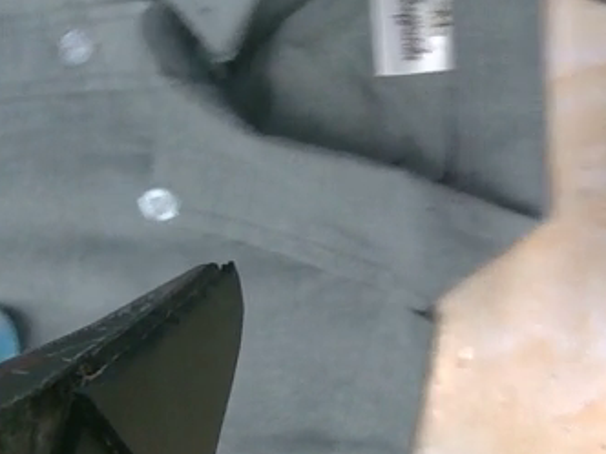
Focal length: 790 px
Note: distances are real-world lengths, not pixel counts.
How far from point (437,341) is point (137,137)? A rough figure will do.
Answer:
12 cm.
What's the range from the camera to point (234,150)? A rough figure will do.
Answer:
26 cm.
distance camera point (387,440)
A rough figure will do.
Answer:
26 cm.
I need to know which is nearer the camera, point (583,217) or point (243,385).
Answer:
Point (583,217).
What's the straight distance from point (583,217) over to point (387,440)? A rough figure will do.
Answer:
10 cm.
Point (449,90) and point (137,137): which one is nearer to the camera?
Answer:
Point (449,90).
